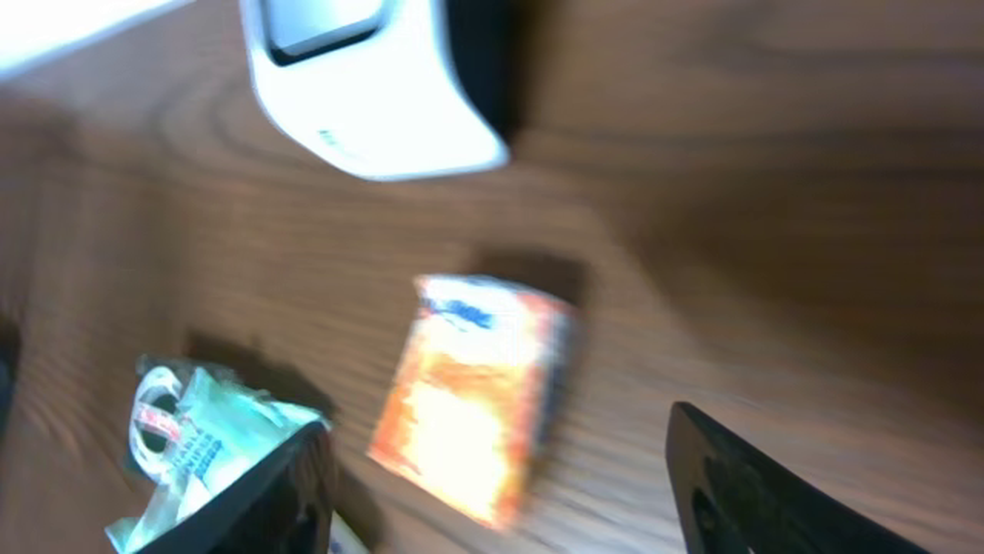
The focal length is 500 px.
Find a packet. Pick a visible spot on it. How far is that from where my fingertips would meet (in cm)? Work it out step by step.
Where the fingertips would meet: at (486, 458), depth ≈ 9.5 cm
Packet: at (466, 413), depth ≈ 15.7 cm
Ahead = object depth − fingertip depth = 15.7 − 9.5 = 6.2 cm
Right of the fingertips ≈ -0.6 cm
Down from the fingertips ≈ 0.9 cm
Distance = √(ahead² + right² + down²) = √(6.2² + (-0.6)² + 0.9²) = 6.3 cm
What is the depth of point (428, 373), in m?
0.170
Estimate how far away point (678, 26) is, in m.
0.173
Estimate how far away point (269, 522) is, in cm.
7.0
